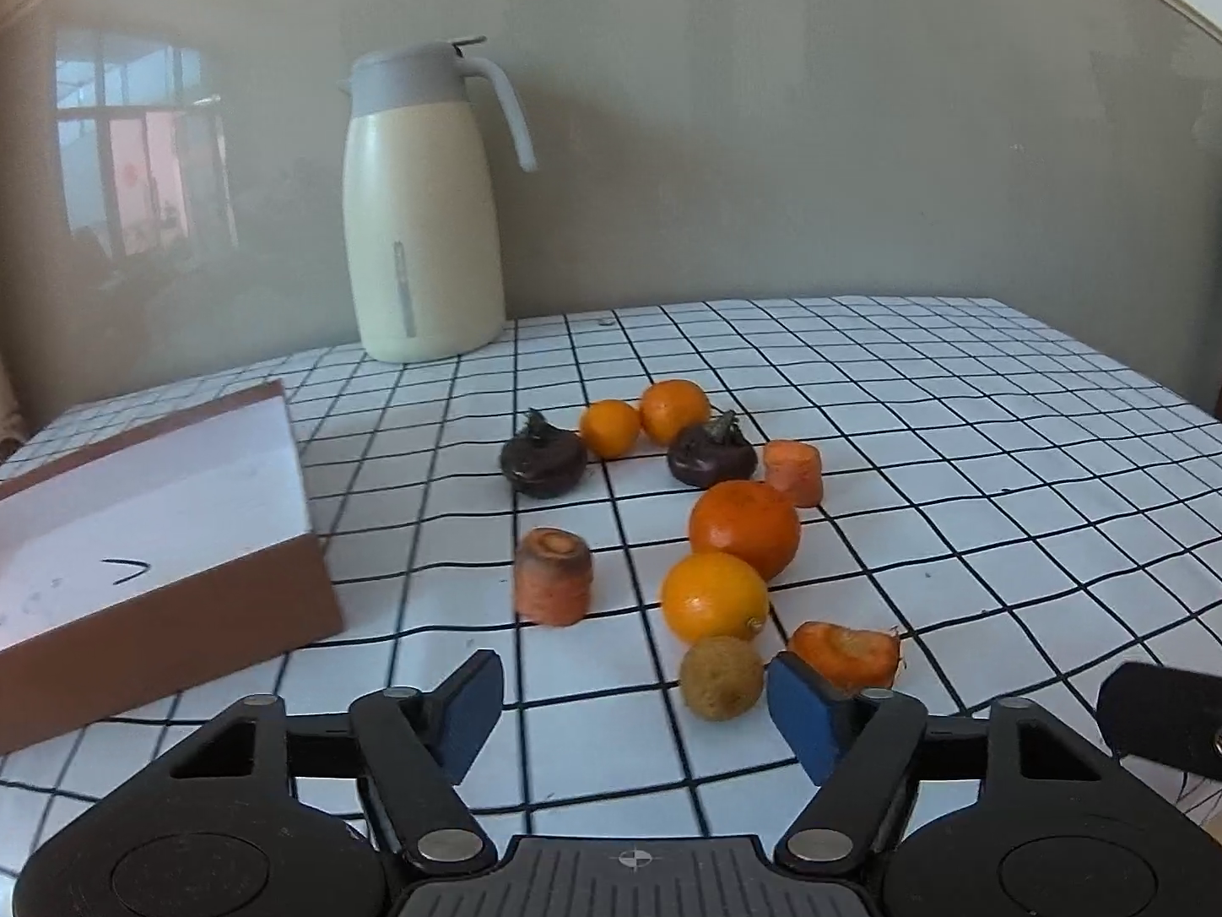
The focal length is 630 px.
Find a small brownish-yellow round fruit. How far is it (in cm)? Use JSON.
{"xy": [722, 669], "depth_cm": 18.3}
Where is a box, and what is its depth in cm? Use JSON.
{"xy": [155, 562], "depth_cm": 26.1}
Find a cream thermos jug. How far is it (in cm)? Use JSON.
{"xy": [423, 238], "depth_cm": 44.3}
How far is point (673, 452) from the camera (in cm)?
30.7
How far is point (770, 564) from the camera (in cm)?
22.8
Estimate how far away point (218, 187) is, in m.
0.473
